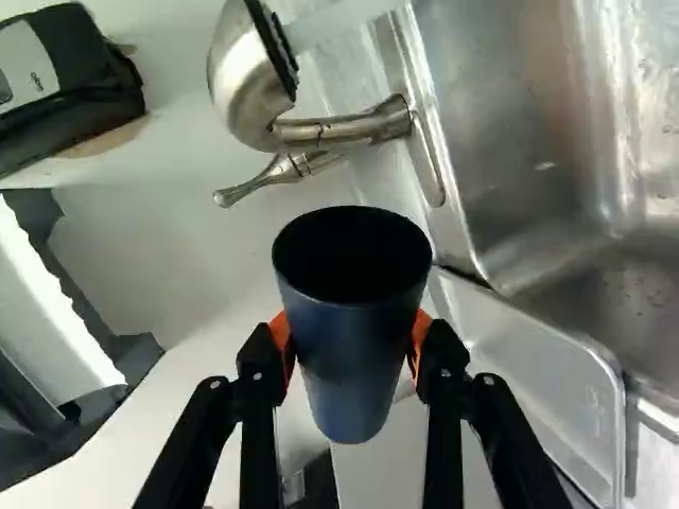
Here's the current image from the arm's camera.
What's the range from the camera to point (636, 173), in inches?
Its depth is about 11.5 inches.

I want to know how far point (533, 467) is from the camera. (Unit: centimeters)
It's 8.5 centimeters away.

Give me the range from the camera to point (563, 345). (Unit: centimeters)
Roughly 23.5 centimeters.

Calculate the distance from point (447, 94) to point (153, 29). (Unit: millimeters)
It's about 414 millimeters.

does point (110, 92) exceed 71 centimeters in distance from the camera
no

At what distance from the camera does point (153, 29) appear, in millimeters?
343 millimeters, roughly.

